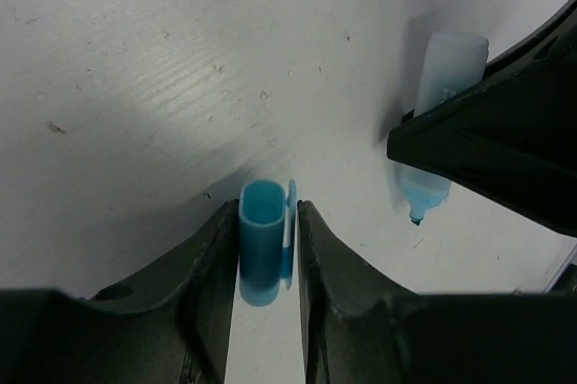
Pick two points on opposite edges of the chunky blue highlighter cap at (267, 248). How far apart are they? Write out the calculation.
True size ~ 4.4 cm
Edge pixels: (267, 180), (267, 305)
Apparent size = 305 - 180 = 125 px
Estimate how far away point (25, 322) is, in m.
0.032
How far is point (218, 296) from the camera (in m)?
0.099
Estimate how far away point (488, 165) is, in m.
0.154
